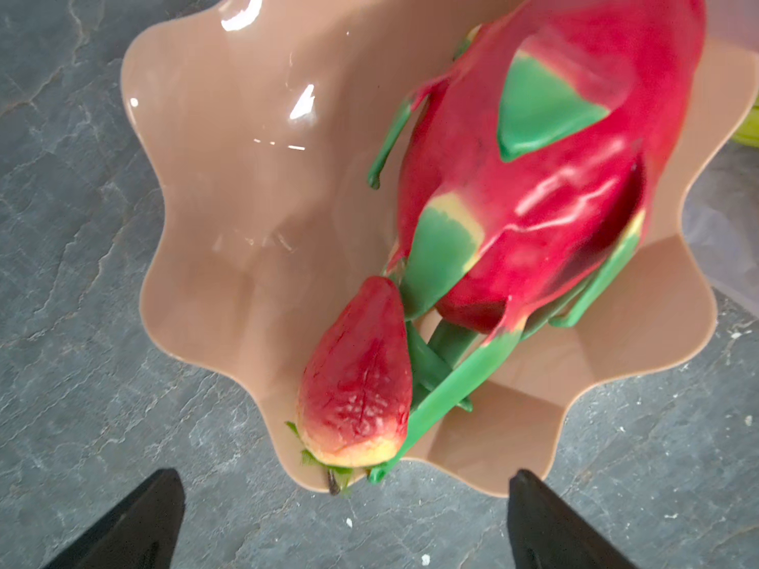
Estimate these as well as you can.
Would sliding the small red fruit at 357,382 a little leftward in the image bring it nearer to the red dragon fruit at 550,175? No
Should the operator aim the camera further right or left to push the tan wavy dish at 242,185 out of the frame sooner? Right
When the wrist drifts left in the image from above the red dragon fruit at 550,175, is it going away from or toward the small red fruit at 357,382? Toward
